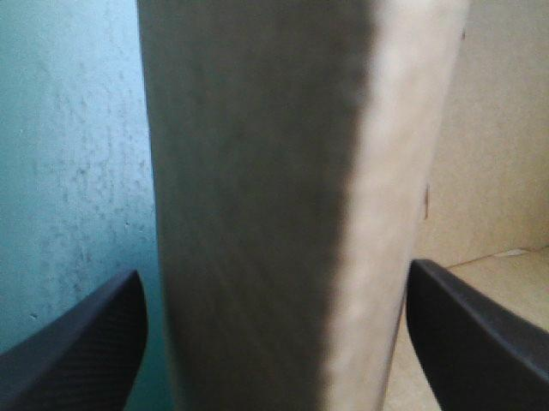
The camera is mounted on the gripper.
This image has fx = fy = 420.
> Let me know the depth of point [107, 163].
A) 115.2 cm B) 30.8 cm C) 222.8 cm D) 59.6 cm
B
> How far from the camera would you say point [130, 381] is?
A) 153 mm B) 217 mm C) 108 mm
C
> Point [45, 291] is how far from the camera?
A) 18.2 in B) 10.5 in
B
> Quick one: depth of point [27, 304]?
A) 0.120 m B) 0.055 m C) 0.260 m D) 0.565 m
C
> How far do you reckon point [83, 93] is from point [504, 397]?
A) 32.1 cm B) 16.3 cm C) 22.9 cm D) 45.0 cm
A
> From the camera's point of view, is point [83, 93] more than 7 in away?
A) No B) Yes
B
